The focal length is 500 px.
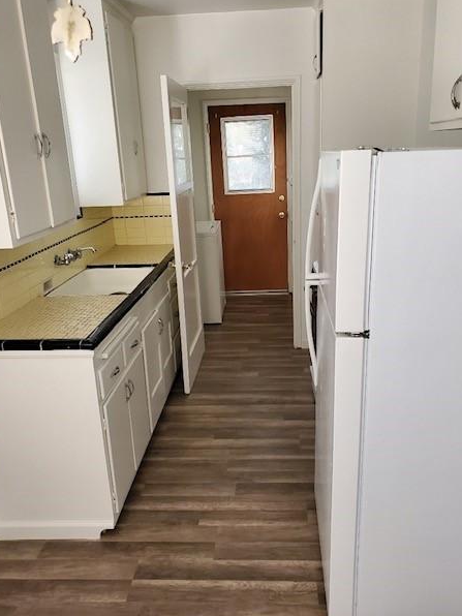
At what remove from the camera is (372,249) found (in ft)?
4.44

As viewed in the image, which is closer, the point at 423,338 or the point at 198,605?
the point at 423,338

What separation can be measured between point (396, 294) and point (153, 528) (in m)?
1.59

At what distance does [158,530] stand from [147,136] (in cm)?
278

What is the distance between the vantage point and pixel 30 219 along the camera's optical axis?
207 centimetres

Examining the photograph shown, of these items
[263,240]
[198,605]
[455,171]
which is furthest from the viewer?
[263,240]

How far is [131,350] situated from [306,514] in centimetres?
114

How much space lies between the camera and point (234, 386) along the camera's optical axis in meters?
3.55

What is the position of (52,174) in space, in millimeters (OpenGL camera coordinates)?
(-809, 605, -2270)

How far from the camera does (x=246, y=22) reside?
354cm

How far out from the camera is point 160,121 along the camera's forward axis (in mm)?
3759

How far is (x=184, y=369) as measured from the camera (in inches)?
135

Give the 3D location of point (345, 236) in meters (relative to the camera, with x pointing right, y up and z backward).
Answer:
(0.31, 0.19, -1.35)

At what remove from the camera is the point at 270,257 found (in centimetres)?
564

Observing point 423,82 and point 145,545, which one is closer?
point 145,545

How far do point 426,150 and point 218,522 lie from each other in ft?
5.90

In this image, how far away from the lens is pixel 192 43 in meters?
3.61

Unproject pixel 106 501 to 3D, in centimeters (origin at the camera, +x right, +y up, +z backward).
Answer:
(-54, -84, -218)

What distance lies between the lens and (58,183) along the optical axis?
2.34 metres

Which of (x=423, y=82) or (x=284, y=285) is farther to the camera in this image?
(x=284, y=285)

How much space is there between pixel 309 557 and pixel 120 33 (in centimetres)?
329

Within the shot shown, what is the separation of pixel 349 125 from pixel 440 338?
2411 millimetres

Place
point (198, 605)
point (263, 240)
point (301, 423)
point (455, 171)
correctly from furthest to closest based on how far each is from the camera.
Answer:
point (263, 240)
point (301, 423)
point (198, 605)
point (455, 171)
